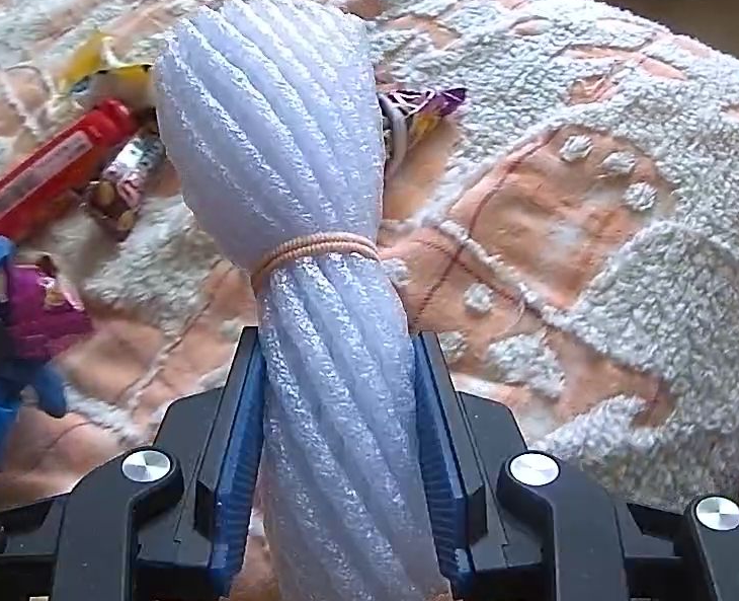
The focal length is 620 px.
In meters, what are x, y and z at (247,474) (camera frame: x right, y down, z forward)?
(-0.018, 0.027, 0.091)

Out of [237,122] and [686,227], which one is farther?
[686,227]

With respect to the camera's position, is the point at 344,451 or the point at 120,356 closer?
the point at 344,451

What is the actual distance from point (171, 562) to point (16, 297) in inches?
5.10

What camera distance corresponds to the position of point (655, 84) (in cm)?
20.8

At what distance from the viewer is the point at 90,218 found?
0.834 feet

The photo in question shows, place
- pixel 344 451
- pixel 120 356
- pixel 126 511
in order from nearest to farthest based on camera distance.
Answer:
1. pixel 126 511
2. pixel 344 451
3. pixel 120 356

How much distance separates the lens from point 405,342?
11.2cm

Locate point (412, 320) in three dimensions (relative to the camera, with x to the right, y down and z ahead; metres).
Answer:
(0.013, 0.006, 0.183)

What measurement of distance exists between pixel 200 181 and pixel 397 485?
0.074m

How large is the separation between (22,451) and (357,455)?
0.519 feet

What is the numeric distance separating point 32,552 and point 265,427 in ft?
0.166

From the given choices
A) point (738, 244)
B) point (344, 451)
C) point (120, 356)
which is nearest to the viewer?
point (344, 451)

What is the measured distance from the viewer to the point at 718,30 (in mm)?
871

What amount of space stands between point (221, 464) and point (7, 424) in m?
0.113

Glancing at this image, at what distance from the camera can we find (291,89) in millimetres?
127

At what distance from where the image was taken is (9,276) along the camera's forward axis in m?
0.166

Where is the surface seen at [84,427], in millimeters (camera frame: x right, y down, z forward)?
(-98, 47, 199)

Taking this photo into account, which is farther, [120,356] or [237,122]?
[120,356]

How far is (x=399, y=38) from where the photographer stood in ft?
0.862

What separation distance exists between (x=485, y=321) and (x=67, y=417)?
0.148 meters

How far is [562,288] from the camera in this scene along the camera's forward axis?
7.26 inches

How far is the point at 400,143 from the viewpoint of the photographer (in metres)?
0.213
